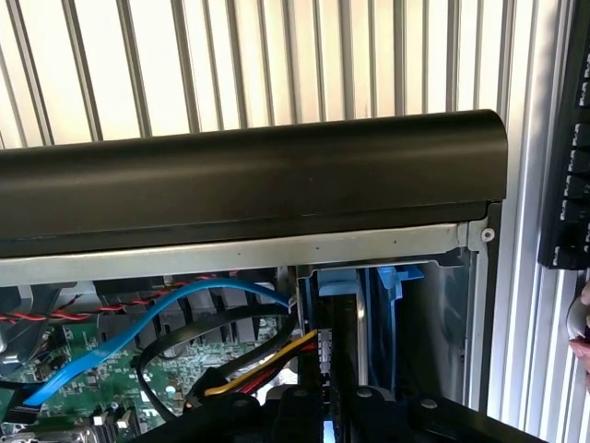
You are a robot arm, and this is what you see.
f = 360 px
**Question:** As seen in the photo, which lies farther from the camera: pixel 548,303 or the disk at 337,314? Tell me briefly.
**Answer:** Pixel 548,303.

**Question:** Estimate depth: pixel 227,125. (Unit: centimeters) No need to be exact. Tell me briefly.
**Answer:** Close to 28 centimetres.

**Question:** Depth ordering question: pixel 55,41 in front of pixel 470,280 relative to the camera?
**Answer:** No.

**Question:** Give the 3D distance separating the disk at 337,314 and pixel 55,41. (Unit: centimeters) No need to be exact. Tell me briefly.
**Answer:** I'd say 29 centimetres.

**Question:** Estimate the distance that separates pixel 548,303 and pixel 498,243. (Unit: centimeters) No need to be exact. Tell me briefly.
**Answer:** It comes to 26 centimetres.

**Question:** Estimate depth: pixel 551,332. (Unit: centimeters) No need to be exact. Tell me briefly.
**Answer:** About 33 centimetres.

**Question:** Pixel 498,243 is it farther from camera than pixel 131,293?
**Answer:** No.

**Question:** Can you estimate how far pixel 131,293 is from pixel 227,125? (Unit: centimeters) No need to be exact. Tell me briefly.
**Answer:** roughly 15 centimetres

